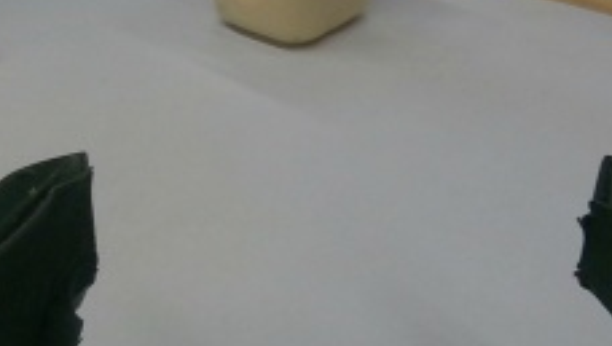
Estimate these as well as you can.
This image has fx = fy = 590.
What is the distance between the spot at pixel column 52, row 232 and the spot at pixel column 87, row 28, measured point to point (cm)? 34.3cm
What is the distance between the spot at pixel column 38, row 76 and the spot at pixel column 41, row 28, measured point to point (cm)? 7.0cm
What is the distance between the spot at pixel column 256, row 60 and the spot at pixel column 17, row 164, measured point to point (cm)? 14.6cm
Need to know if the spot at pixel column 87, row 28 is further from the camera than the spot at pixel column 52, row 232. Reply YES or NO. YES
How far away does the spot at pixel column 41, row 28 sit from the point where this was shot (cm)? 38.2cm
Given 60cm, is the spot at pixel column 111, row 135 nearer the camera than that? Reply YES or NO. YES
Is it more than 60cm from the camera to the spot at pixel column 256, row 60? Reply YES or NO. NO
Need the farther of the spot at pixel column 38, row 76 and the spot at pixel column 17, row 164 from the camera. the spot at pixel column 38, row 76
